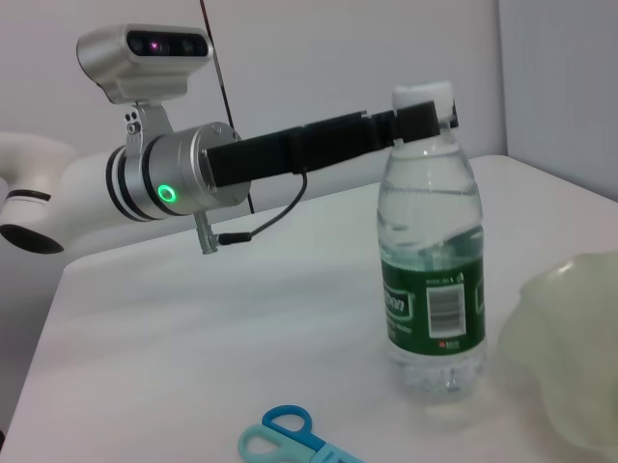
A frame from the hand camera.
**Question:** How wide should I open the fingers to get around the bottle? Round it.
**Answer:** 6 cm.

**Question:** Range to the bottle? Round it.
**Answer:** 32 cm.

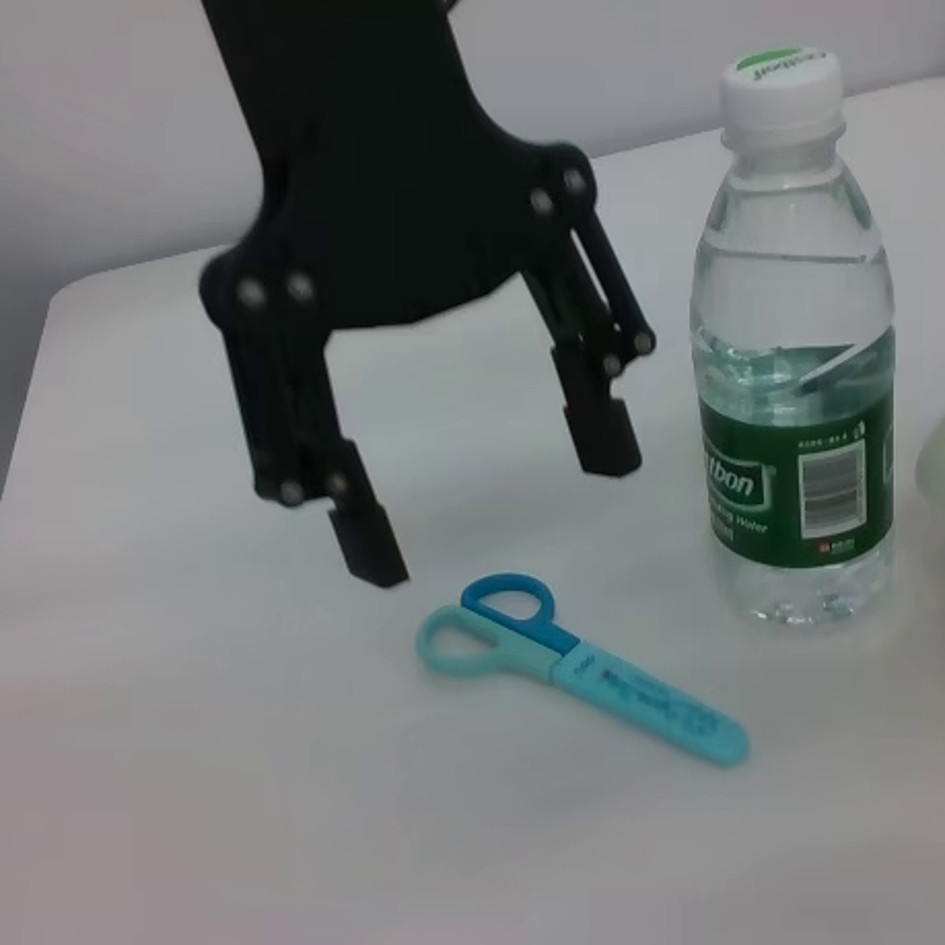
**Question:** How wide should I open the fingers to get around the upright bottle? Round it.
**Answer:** 6 cm.

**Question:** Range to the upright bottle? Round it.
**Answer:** 35 cm.

